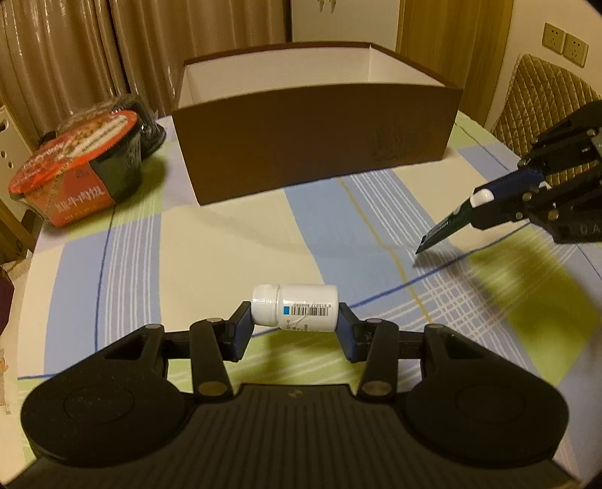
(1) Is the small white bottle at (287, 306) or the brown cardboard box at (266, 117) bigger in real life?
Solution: the brown cardboard box
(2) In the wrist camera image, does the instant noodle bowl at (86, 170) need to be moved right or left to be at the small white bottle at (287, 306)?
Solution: right
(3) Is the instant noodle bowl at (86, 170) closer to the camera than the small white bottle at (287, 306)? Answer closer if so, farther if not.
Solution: farther
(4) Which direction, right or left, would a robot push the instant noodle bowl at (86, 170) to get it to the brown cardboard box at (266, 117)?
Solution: right
